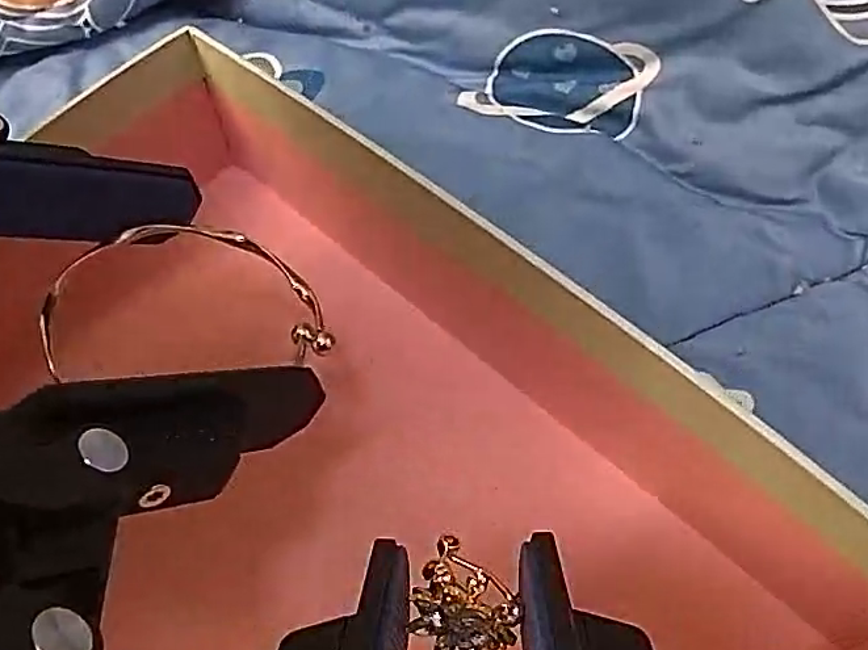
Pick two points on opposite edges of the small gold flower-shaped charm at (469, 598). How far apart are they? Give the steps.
True size ≈ 1.8 cm
Edge pixels: (430, 641), (492, 574)
Apparent size = sqrt((492 - 430)^2 + (641 - 574)^2) = 91 px
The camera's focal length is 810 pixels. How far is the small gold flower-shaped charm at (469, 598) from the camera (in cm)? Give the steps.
Depth = focal length * true size / apparent size = 810 * 1.8 / 91 = 16.0 cm
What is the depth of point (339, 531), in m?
0.16
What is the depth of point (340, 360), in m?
0.18
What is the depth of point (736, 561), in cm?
15.0
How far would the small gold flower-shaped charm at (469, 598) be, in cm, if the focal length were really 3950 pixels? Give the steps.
Depth = focal length * true size / apparent size = 3950 * 1.8 / 91 = 78.1 cm
